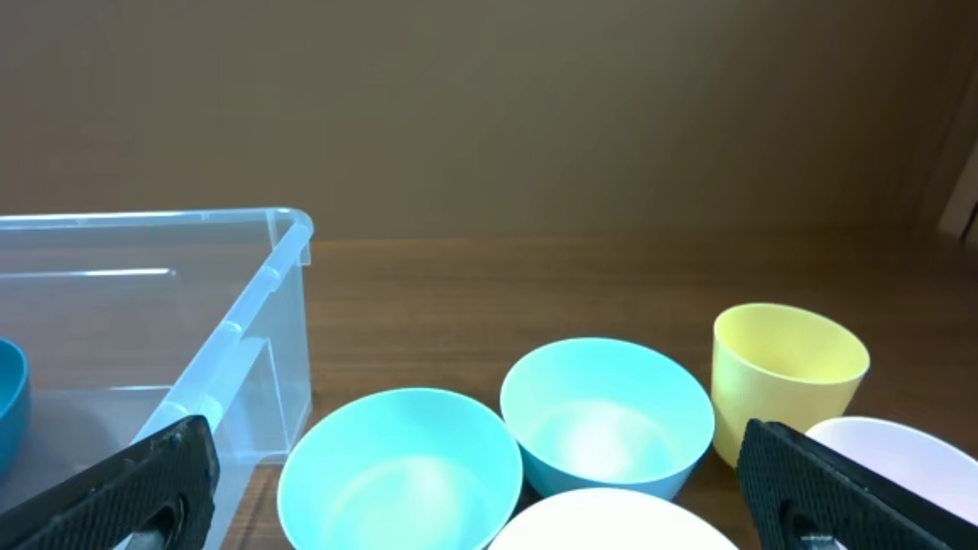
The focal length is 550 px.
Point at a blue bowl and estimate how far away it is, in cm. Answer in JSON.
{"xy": [401, 479], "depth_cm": 31.7}
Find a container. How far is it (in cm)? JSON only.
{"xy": [146, 302], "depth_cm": 36.1}
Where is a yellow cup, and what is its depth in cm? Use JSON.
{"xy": [791, 358], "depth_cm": 33.8}
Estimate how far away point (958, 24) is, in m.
0.57
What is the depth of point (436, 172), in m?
0.61
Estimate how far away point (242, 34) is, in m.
0.54
